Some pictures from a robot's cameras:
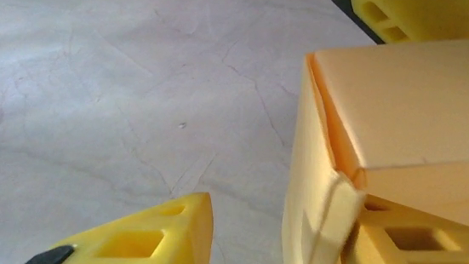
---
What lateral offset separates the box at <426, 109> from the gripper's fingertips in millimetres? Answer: right: 35
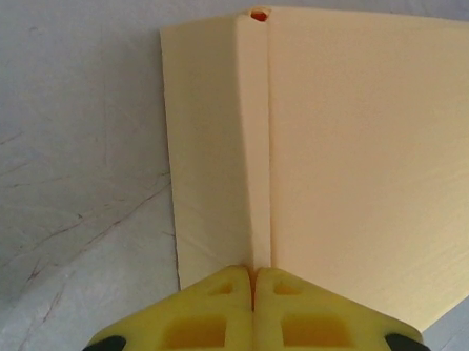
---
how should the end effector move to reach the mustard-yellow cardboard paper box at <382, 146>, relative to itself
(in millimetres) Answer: right: 35, up: 21, forward: 31
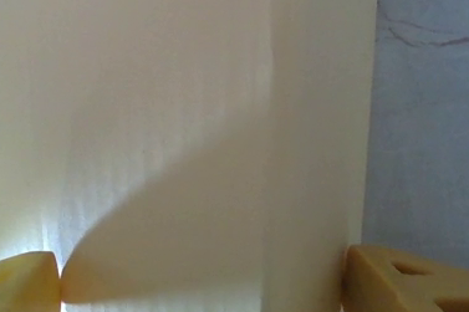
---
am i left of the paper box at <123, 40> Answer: No.
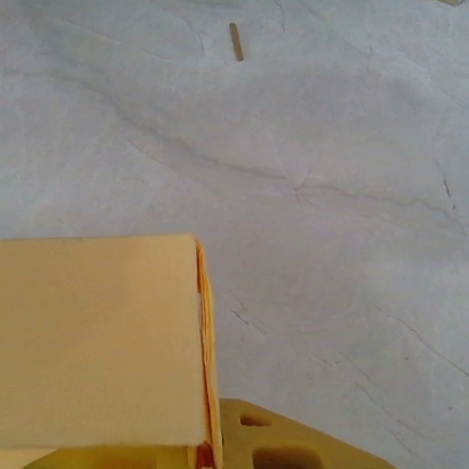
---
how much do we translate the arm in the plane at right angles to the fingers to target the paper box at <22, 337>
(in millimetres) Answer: left: 32, up: 27
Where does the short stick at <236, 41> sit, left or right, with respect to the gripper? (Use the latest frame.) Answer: right
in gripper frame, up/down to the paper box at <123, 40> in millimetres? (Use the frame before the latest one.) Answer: up: 47
